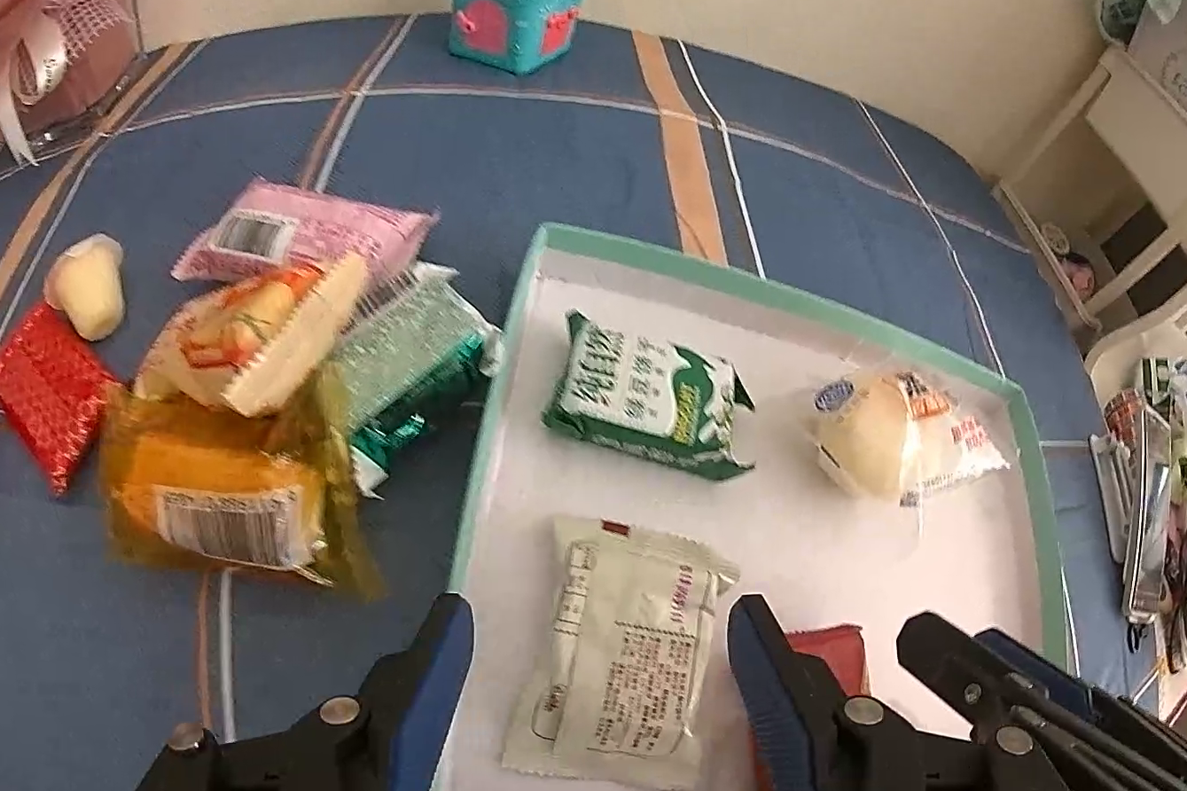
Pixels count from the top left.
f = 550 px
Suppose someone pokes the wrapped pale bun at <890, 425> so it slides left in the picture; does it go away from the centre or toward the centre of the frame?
Toward the centre.
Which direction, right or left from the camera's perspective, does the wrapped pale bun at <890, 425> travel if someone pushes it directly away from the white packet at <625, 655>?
Right.
